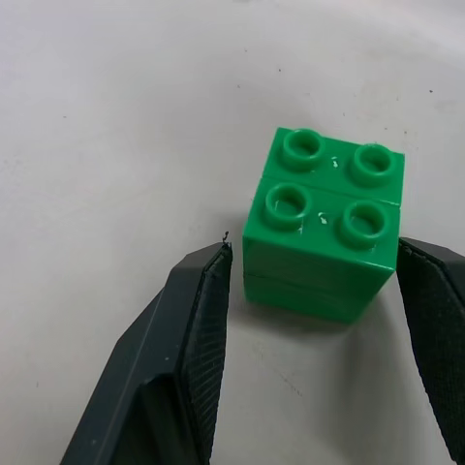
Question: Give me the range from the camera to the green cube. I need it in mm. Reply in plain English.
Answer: Estimated at 86 millimetres.

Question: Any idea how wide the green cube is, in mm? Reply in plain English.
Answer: Somewhere near 33 millimetres.

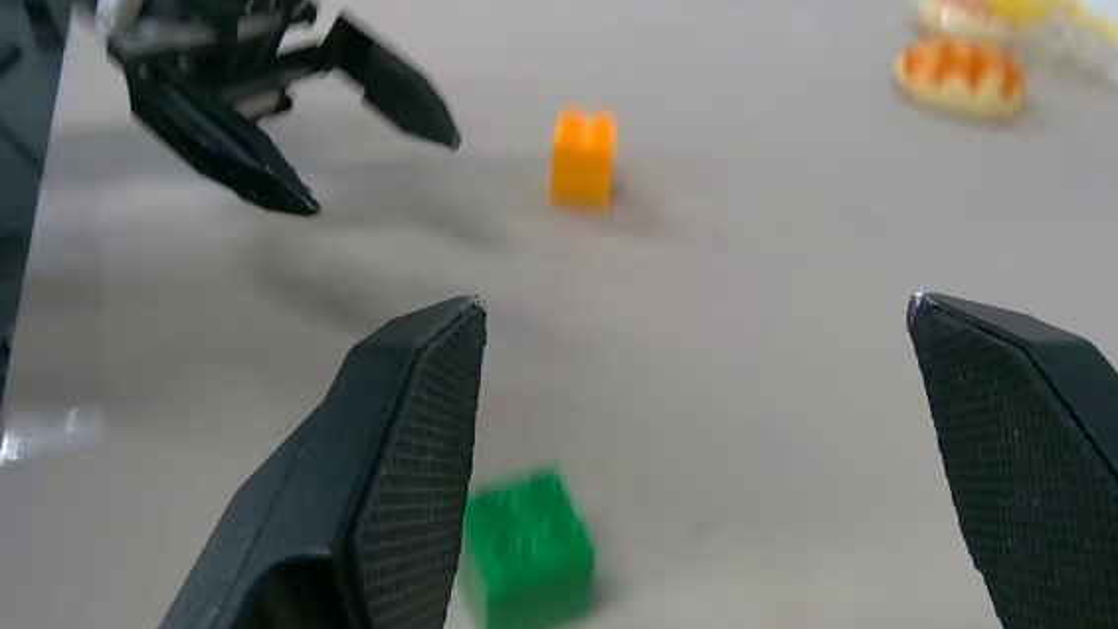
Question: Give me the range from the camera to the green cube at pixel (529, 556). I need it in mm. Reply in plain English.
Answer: Estimated at 204 millimetres.

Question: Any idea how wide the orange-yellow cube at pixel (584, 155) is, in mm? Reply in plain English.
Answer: Somewhere near 32 millimetres.

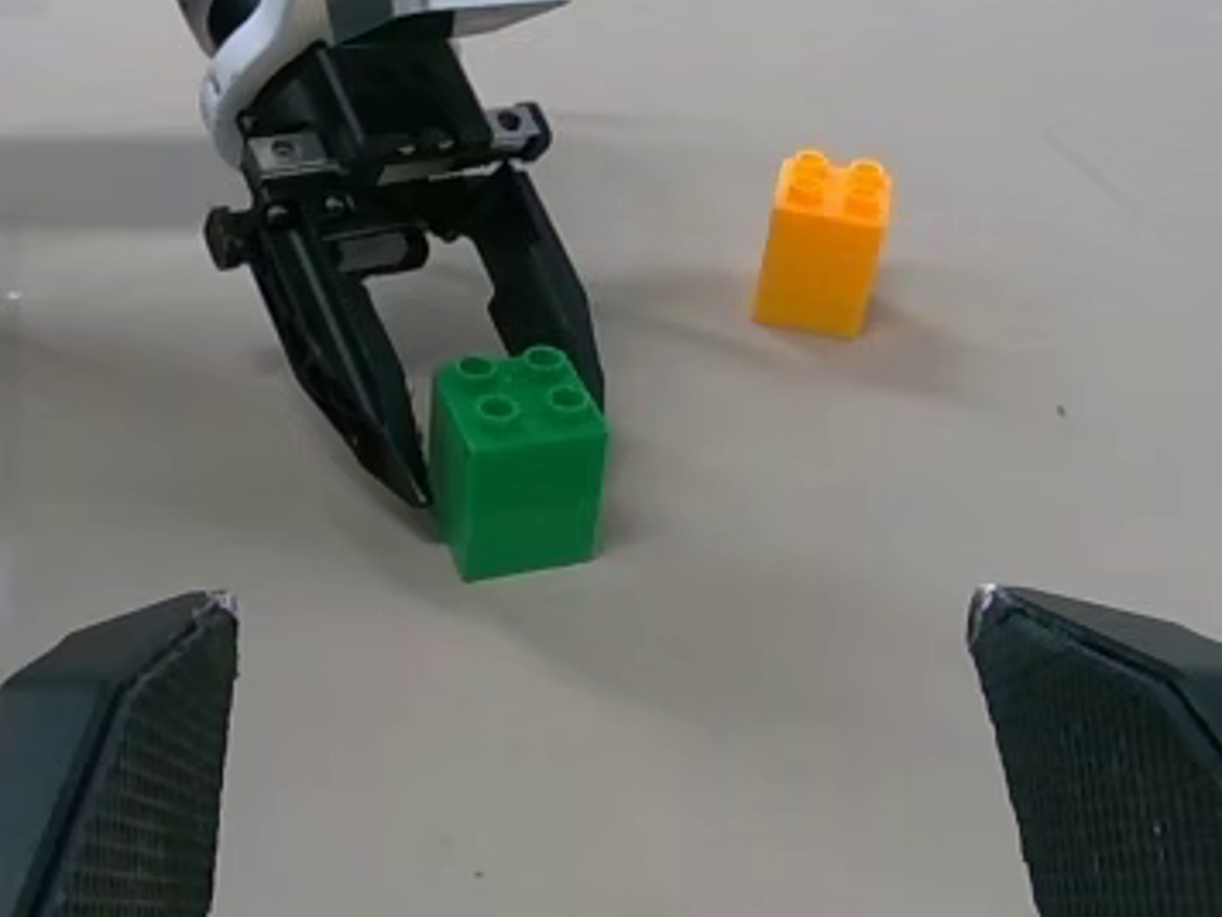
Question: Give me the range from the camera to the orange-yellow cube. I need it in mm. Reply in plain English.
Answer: Estimated at 363 millimetres.

